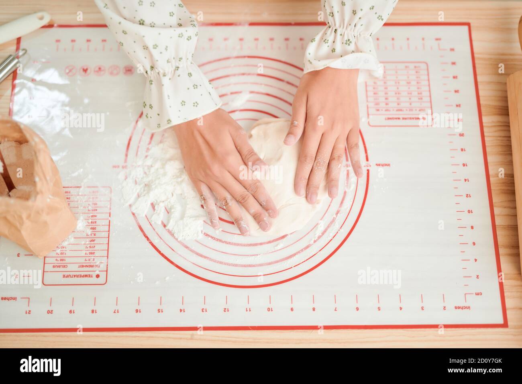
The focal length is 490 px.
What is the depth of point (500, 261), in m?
0.580
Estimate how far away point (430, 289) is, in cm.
57.1
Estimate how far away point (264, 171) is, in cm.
57.7
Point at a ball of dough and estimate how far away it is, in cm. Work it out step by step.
Pixel: (281, 179)
Opposite edges: (270, 118), (290, 232)
Span in pixels = sqrt((290 - 270)**2 + (232 - 118)**2) = 116 px
Physical span ~ 13.7 cm
Depth = focal length * physical span / span in pixels = 490 * 13.7 / 116 = 57.9 cm
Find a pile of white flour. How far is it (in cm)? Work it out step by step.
Pixel: (164, 190)
Opposite edges: (146, 154), (188, 239)
Span in pixels = sqrt((188 - 146)**2 + (239 - 154)**2) = 95 px
Physical span ~ 11.4 cm
Depth = focal length * physical span / span in pixels = 490 * 11.4 / 95 = 58.8 cm
